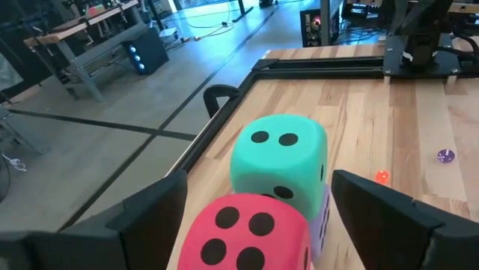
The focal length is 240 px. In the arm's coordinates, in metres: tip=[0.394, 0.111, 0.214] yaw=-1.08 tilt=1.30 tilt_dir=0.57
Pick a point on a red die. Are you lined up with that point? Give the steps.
Red die: at (247, 232)
Going straight down, the gripper lands at: (284, 252)
Gap right in the image ≈ -0.023 m
Gap up in the image ≈ 0.014 m
Image right, in the arm's axes = (cos(yaw), sin(yaw)) = (cos(-1.08), sin(-1.08)) = (0.471, -0.882)
Image up, in the arm's axes = (-sin(yaw), cos(yaw)) = (0.882, 0.471)
Move = gap right × image right + gap up × image up = -0.023 × (0.471, -0.882) + 0.014 × (0.882, 0.471) = (0.002, 0.027) m
Goal = tip + move = (0.394, 0.111) + (0.002, 0.027) = (0.396, 0.138) m
Distance to move = √(0.002² + 0.027²) = 0.027 m
Lined up (within 0.02 m)? 0.027 ≥ 0.02, so no
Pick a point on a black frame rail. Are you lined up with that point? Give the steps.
Black frame rail: at (224, 119)
Going straight down, the gripper lands at: (284, 252)
Gap right in the image ≈ -0.102 m
Gap up in the image ≈ 0.387 m
Image right, in the arm's axes = (cos(yaw), sin(yaw)) = (cos(-1.08), sin(-1.08)) = (0.471, -0.882)
Image up, in the arm's axes = (-sin(yaw), cos(yaw)) = (0.882, 0.471)
Move = gap right × image right + gap up × image up = -0.102 × (0.471, -0.882) + 0.387 × (0.882, 0.471) = (0.293, 0.272) m
Goal = tip + move = (0.394, 0.111) + (0.293, 0.272) = (0.687, 0.383) m
Distance to move = √(0.293² + 0.272²) = 0.400 m
Lined up (within 0.02 m)? 0.400 ≥ 0.02, so no
